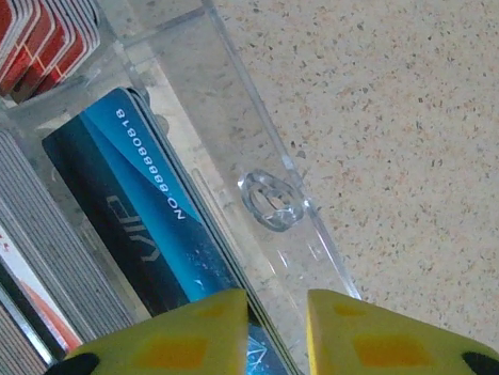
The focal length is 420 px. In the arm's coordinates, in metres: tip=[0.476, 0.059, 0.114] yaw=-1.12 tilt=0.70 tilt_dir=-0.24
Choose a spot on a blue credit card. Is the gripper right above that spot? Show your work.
Blue credit card: at (142, 203)
Going straight down, the gripper lands at: (168, 248)
Gap right in the image ≈ -0.027 m
Gap up in the image ≈ 0.024 m
Image right, in the arm's axes = (cos(yaw), sin(yaw)) = (cos(-1.12), sin(-1.12)) = (0.436, -0.900)
Image up, in the arm's axes = (-sin(yaw), cos(yaw)) = (0.900, 0.436)
Move = gap right × image right + gap up × image up = -0.027 × (0.436, -0.900) + 0.024 × (0.900, 0.436) = (0.010, 0.035) m
New position = tip + move = (0.476, 0.059) + (0.010, 0.035) = (0.486, 0.094) m
Distance to move = √(0.010² + 0.035²) = 0.036 m
Lined up (within 0.02 m)? 0.036 ≥ 0.02, so no
